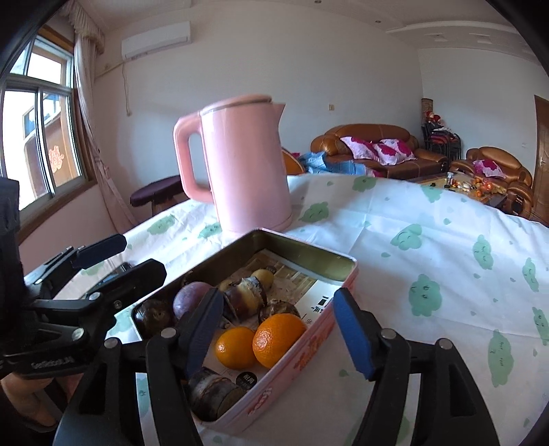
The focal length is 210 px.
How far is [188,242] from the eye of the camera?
14.55 inches

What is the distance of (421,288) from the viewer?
204 mm

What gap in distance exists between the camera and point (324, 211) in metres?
0.384

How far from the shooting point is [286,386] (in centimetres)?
13.7

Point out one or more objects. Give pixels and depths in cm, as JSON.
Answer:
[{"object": "dark round fruit", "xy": [154, 316], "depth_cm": 17.1}, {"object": "pink tin", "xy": [309, 256], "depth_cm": 24.6}, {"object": "orange", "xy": [278, 338], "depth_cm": 14.1}, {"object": "tall pink kettle", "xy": [247, 165], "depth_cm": 30.0}]

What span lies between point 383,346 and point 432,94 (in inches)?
194.11

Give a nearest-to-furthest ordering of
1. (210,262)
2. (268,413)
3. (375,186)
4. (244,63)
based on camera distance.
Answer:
1. (268,413)
2. (210,262)
3. (375,186)
4. (244,63)

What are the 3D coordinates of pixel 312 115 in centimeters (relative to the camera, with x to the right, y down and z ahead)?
(45.5, -157.4, 240.5)

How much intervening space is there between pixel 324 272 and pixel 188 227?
0.301 m

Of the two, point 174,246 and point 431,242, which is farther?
point 174,246

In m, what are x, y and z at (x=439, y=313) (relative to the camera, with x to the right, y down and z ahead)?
(0.176, 0.084, 0.167)

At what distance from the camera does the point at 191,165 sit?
0.346 metres

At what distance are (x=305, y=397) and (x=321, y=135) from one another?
2881 millimetres

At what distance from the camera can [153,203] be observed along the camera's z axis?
5.664ft

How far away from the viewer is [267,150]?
301 mm

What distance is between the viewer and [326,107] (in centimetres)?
241.5

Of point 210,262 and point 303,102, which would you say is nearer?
point 210,262

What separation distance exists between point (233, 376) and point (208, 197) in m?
0.307
